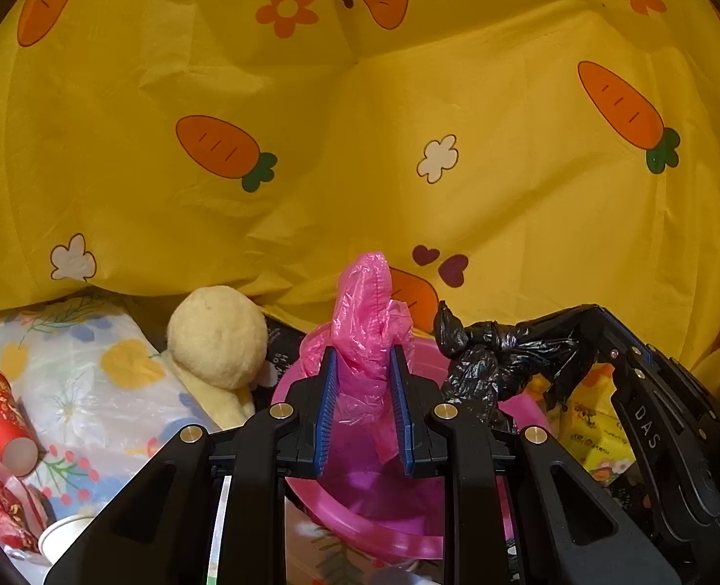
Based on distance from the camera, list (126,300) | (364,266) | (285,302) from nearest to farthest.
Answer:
(364,266), (126,300), (285,302)

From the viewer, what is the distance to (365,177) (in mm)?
422

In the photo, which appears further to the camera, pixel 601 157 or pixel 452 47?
pixel 452 47

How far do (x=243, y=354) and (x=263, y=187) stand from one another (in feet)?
0.841

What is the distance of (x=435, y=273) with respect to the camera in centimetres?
41.3

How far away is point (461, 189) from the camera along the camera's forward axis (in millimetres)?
342

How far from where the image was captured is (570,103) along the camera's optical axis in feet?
0.773

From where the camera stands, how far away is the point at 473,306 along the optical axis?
0.404 m

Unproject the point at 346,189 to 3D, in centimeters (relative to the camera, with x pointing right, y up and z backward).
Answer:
(-2.1, 16.0, -44.4)

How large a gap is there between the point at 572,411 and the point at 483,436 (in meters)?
0.373

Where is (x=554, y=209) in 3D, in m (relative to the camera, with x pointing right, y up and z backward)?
(0.238, 0.100, -0.299)

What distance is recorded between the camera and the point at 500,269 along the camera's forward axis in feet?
1.202

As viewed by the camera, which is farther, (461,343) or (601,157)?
(601,157)

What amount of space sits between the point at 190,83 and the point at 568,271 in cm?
54.4

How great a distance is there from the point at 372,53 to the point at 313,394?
0.480 m

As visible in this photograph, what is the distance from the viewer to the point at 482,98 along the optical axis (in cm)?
29.8

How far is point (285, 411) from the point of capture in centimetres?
7.9

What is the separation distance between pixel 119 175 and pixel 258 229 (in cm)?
25.2

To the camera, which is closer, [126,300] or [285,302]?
[126,300]

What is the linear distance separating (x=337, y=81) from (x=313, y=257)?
30.2 cm

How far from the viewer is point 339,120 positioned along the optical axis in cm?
41.4

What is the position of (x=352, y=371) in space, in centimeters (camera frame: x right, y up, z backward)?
(-0.3, -3.1, -11.6)

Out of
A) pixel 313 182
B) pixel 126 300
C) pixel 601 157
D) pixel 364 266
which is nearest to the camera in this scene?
pixel 364 266
